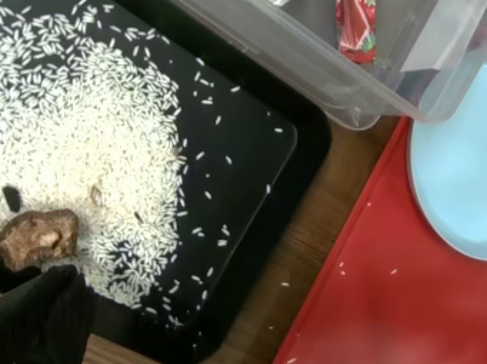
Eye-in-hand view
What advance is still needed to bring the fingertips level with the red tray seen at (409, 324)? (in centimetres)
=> 20.1 cm
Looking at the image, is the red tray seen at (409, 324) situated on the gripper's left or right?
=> Right
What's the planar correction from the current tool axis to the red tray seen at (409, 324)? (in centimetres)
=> Right 8.0 cm, down 24.5 cm
